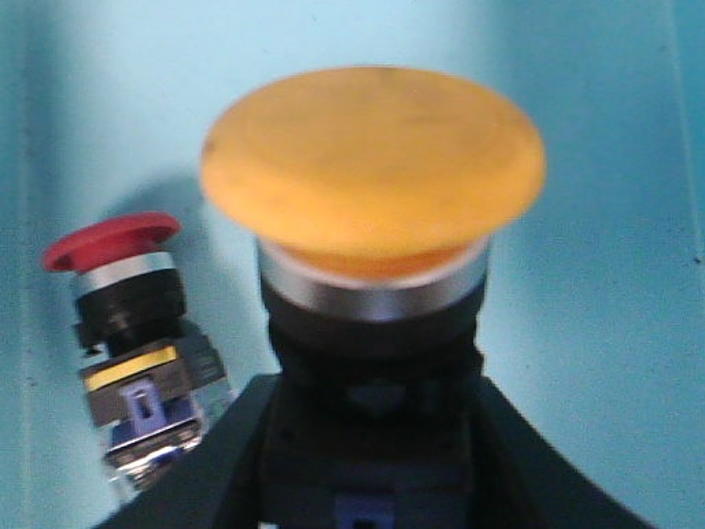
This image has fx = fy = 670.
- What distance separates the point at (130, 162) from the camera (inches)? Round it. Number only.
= 9
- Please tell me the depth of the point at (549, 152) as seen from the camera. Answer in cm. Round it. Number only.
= 23
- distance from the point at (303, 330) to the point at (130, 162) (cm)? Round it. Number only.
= 16
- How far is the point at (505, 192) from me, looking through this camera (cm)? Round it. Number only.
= 8
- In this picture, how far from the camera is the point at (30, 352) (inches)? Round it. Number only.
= 9
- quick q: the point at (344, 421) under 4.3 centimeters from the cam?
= No
